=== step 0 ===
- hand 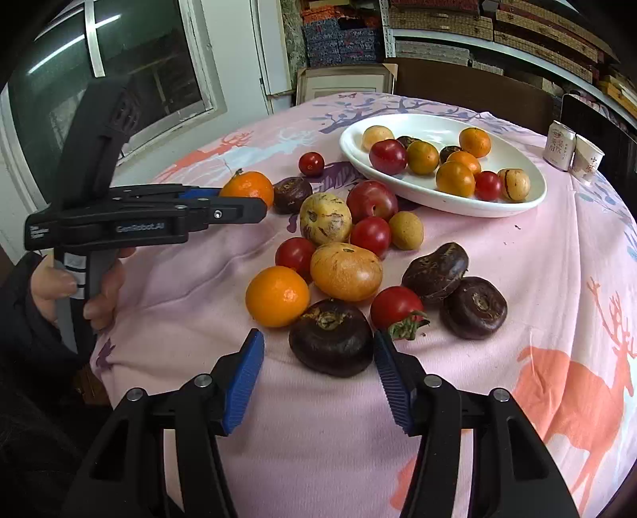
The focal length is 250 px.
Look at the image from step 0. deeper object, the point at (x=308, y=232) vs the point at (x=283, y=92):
The point at (x=283, y=92).
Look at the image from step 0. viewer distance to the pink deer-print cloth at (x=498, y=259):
160 millimetres.
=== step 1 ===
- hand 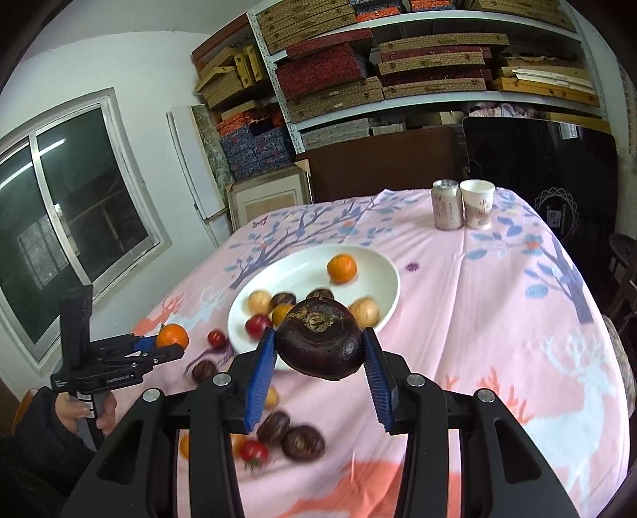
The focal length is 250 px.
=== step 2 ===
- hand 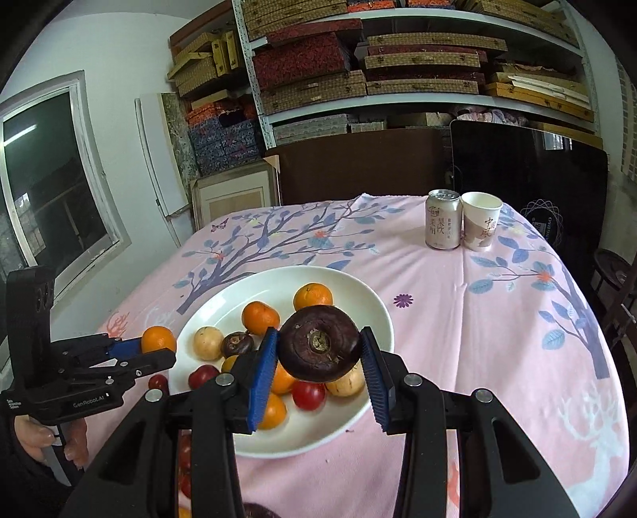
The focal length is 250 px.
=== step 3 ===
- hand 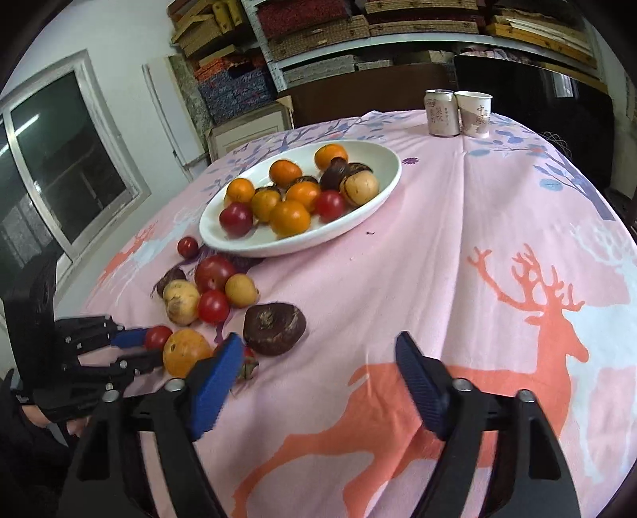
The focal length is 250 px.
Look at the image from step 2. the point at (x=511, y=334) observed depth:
205 millimetres.
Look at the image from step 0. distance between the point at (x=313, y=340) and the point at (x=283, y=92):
1693 millimetres.
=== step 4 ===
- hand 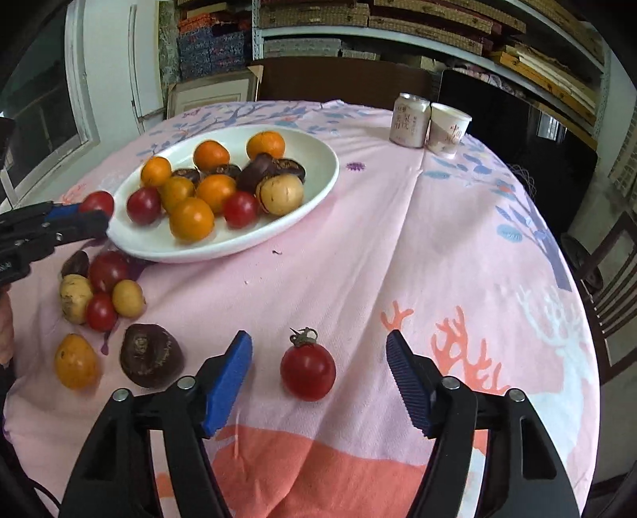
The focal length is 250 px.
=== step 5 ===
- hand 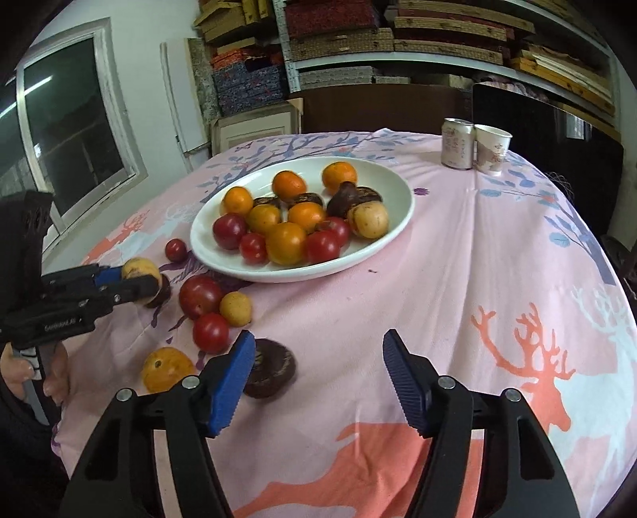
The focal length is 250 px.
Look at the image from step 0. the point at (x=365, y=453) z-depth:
91 millimetres.
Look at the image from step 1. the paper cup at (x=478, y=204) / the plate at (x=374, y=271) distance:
244 millimetres.
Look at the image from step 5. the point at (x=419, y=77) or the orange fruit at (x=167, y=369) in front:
The orange fruit at (x=167, y=369).
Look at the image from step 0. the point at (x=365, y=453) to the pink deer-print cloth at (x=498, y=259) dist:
170 millimetres.
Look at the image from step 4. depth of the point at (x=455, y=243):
197 millimetres.
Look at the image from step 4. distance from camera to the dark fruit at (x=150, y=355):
112 millimetres.
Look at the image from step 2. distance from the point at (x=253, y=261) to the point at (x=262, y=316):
213 millimetres.
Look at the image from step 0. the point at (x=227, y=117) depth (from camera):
1126 millimetres.
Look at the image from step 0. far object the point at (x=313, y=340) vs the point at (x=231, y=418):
The point at (x=313, y=340).
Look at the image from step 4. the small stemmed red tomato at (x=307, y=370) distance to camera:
109 millimetres.
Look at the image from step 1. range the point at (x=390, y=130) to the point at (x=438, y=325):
1174 millimetres.
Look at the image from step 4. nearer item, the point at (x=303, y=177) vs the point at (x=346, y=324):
The point at (x=346, y=324).
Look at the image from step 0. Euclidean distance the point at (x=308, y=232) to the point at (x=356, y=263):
54 millimetres.
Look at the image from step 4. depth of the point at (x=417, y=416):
70 millimetres.
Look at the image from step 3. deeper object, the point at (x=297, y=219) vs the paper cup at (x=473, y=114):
The paper cup at (x=473, y=114).
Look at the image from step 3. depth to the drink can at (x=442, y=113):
334 millimetres.
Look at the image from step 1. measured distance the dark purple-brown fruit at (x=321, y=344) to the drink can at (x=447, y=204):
422 millimetres.
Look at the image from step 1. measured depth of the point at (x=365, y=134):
1161 millimetres.
